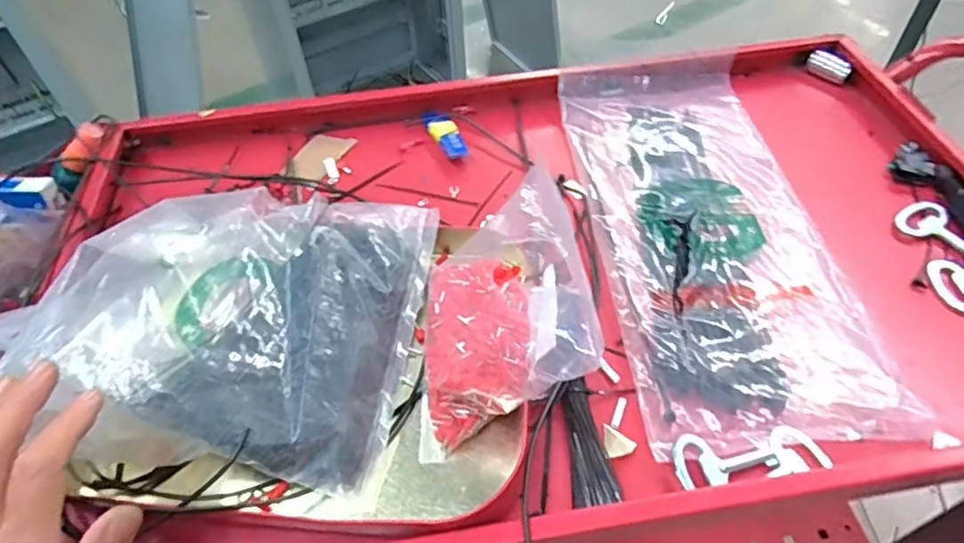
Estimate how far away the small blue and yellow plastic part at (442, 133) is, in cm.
56.3
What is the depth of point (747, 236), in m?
0.47
